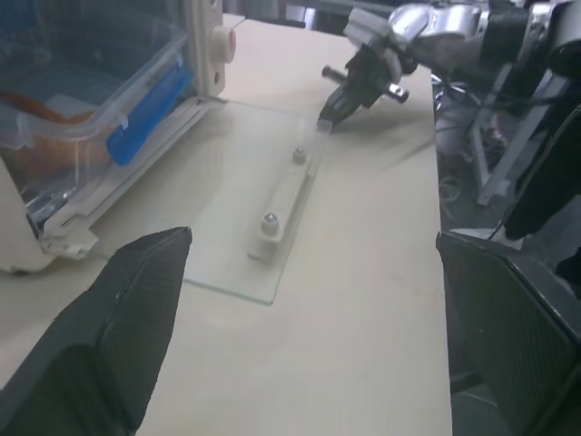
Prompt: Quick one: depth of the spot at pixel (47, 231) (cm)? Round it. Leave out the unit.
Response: 22

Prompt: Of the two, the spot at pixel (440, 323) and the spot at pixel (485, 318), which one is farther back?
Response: spot at pixel (440, 323)

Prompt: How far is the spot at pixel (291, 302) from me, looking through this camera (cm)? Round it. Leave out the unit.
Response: 24

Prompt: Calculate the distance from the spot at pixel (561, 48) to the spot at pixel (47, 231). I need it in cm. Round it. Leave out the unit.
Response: 45

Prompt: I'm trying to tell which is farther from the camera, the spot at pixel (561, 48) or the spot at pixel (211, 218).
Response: spot at pixel (561, 48)

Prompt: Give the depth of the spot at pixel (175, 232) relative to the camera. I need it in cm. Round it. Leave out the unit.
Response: 9

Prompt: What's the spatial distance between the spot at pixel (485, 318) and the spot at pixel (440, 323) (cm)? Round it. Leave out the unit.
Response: 19

